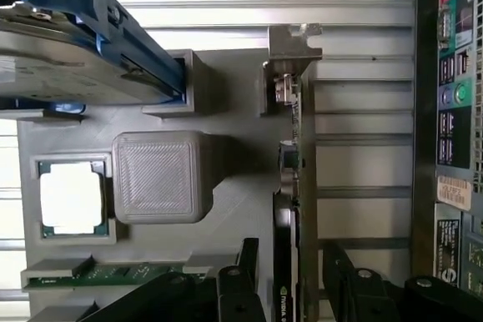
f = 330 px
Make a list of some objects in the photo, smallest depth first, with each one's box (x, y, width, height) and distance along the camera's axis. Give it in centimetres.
1. gray plastic box: [113, 131, 101, 93], 9.7 cm
2. green RAM stick: [24, 263, 181, 27], 22.3 cm

